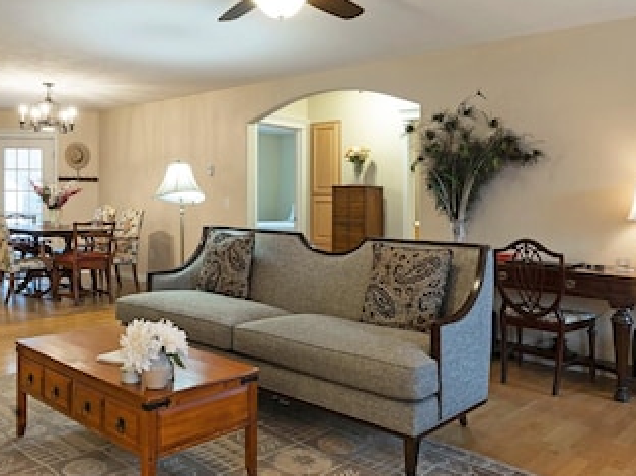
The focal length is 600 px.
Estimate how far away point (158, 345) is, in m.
2.371
